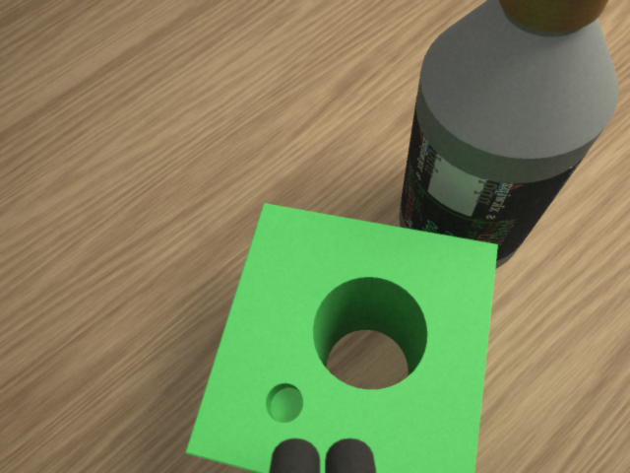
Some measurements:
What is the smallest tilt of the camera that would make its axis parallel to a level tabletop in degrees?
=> 65 deg
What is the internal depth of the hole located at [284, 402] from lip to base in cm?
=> 1.1 cm
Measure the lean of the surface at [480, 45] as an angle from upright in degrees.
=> 33 deg
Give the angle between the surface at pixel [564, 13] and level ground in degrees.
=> 90 deg
